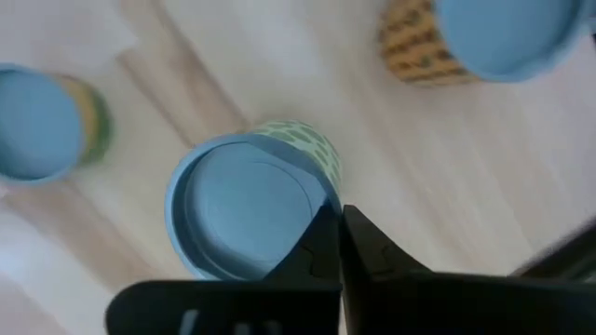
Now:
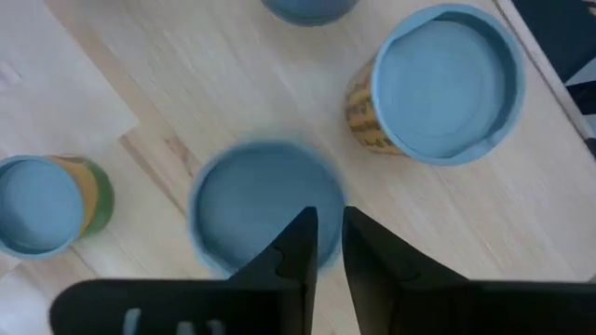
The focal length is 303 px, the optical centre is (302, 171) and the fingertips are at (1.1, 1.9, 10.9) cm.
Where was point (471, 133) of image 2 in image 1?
[531, 50]
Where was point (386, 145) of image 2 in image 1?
[437, 62]
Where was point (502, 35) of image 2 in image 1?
out of view
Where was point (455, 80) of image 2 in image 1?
out of view
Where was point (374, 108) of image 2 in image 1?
[436, 12]
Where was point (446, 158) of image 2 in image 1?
[505, 74]
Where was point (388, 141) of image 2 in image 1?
[443, 55]
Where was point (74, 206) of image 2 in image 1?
[72, 130]
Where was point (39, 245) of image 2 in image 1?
[29, 170]
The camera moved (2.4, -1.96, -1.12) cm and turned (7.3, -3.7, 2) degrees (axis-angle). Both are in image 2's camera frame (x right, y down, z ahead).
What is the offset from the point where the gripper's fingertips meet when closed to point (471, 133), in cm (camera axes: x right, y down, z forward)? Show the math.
In image 1: (531, 50)
Lens distortion: small
Without the rotation = (531, 50) rotated by (-7.3, 3.7, -2) degrees = (548, 80)
Shift in x = 548 - 471 = 77 px
Pixels from centre = 548 - 302 = 246 px
Depth = (focal length * move right - pixels from centre * move ahead) / shift = (303 * 2.4 - 246 * (-1.12)) / 77 = (727.2 - (-275.52)) / 77 = 1002.72 / 77 = 13.0 cm
Right of the camera = (x - centre x) * depth / focal length = (471 - 302) * 13.0 / 303 = 7.3 cm
Down from the camera = (y - centre y) * depth / focal length = (133 - 171) * 13.0 / 303 = -1.6 cm
Offset = (right, down, depth) - fingertips = (7.3, -1.6, 13.0) - (1.1, 1.9, 10.9) = (6.2, -3.5, 2.1) cm
Would closing now pinch that exact spot? no
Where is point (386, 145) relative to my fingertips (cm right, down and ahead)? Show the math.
In image 1: (437, 62)
Lens distortion: small
Without the rotation = (437, 62) rotated by (-7.3, 3.7, -2) degrees = (452, 96)
Shift in x = 452 - 386 = 66 px
Pixels from centre = 452 - 302 = 150 px
Depth = (focal length * move right - pixels from centre * move ahead) / shift = (303 * 2.4 - 150 * (-1.12)) / 66 = (727.2 - (-168)) / 66 = 895.2 / 66 = 13.6 cm
Right of the camera = (x - centre x) * depth / focal length = (386 - 302) * 13.6 / 303 = 3.8 cm
Down from the camera = (y - centre y) * depth / focal length = (145 - 171) * 13.6 / 303 = -1.2 cm
Offset = (right, down, depth) - fingertips = (3.8, -1.2, 13.6) - (1.1, 1.9, 10.9) = (2.7, -3.1, 2.7) cm
Would closing now pinch that exact spot? no
